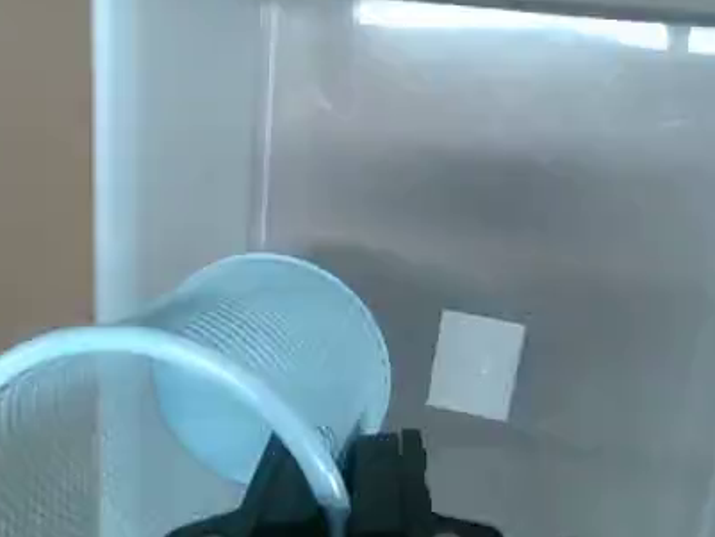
Question: How far does the camera sit from the white label seen at x=475, y=364 (cm)?
Answer: 30.0 cm

Question: Point x=457, y=9: less than 60 cm from camera? (yes/no)
Answer: yes

Question: how much deeper in the frame is point x=589, y=63 than point x=113, y=115
Answer in cm.
Answer: 5.9 cm

Question: What is the direct line distance between point x=589, y=63 and the white label seen at x=475, y=364 (cm)?
Answer: 13.3 cm

Question: Range to point x=683, y=13 (cm)?
Answer: 24.7 cm

Question: I need the actual distance from point x=457, y=9 to point x=683, y=13, not the on-screen one. Answer in cm.
Answer: 8.5 cm

Question: Depth comparison between point x=156, y=141 and point x=551, y=59: which is farther?
Answer: point x=551, y=59

Question: Q: distance between point x=599, y=382 and point x=551, y=59 (cm)?
Answer: 13.5 cm

